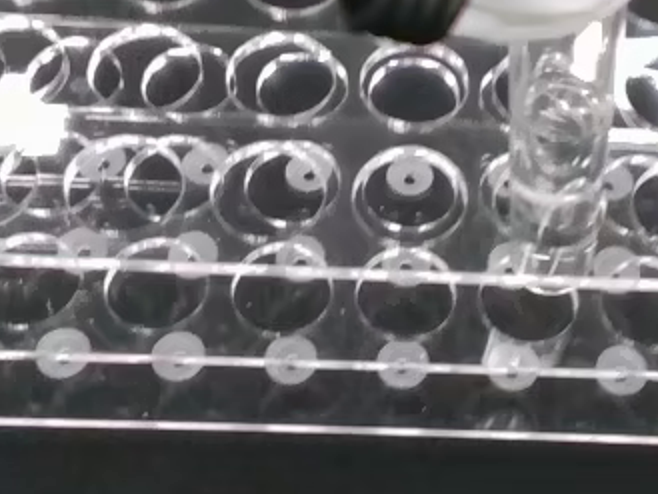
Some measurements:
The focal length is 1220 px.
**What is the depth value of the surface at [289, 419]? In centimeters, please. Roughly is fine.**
26

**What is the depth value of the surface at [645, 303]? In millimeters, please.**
261

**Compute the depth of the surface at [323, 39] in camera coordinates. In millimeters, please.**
258

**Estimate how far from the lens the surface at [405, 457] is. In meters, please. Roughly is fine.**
0.26

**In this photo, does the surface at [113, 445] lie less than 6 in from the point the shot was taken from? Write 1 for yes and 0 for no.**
0

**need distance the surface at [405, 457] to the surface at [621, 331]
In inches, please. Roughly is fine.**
2

